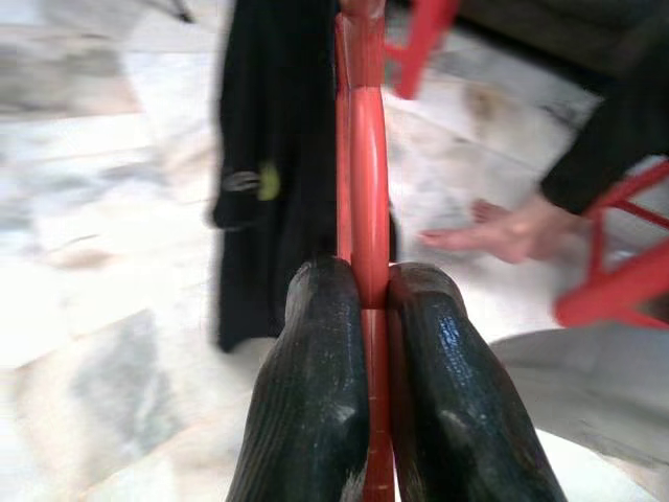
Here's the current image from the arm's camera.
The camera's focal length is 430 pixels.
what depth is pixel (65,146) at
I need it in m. 0.950m or so.
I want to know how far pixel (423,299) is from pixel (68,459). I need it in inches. ~33.3in
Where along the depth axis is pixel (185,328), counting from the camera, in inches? Approximately 32.4in.
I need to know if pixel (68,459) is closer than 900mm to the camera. yep
